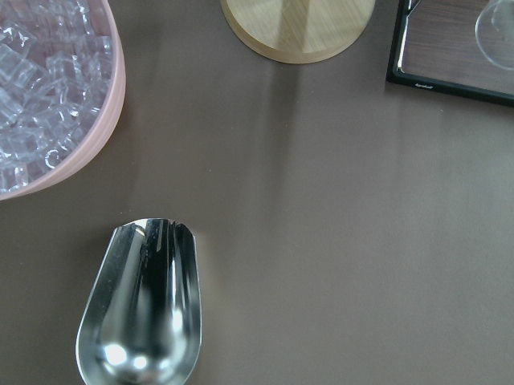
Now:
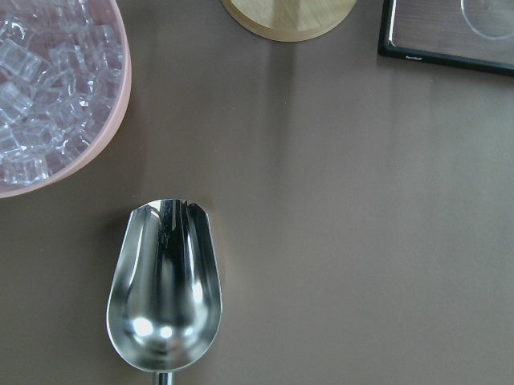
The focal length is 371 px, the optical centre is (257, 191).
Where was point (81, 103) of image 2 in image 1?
[73, 113]
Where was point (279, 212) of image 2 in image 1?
[273, 240]
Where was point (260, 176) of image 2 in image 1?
[255, 200]
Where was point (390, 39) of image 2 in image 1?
[400, 66]
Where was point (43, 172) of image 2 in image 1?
[24, 181]
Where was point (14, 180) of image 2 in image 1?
out of view
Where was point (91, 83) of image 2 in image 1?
[85, 93]
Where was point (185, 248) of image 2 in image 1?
[169, 271]
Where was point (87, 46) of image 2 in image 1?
[84, 57]
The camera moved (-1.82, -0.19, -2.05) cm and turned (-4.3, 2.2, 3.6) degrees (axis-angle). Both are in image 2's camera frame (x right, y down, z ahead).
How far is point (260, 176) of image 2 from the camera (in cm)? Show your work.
In image 1: (255, 200)
Lens distortion: small
With the camera's turn undone = (255, 200) rotated by (4.3, -2.2, -3.6) degrees = (240, 173)
Disparity in x = 240 − 260 = -20 px
Pixels from centre = 240 − 257 = -17 px
Depth = (focal length × move right − pixels from centre × move ahead) / disparity = (371 × (-1.82) − (-17) × (-2.05)) / (-20) = (-675.22 − 34.85) / (-20) = -710.07 / (-20) = 35.5 cm
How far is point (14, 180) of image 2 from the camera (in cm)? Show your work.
In image 1: out of view, so can't triangulate
Depth by eye ≈ 27.4 cm
